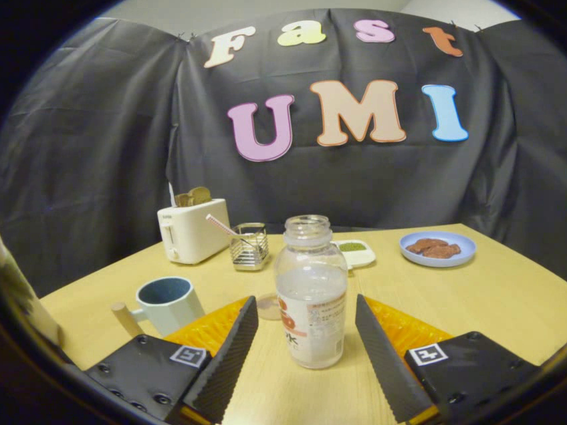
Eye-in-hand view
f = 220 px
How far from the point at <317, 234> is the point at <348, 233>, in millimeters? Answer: 508 millimeters
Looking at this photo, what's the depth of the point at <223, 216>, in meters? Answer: 0.686 meters
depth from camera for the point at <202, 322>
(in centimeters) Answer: 10.6 centimeters
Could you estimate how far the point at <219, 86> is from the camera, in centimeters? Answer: 87.0 centimeters
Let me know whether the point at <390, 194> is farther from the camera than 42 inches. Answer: no
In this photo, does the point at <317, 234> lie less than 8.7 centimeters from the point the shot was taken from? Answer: no
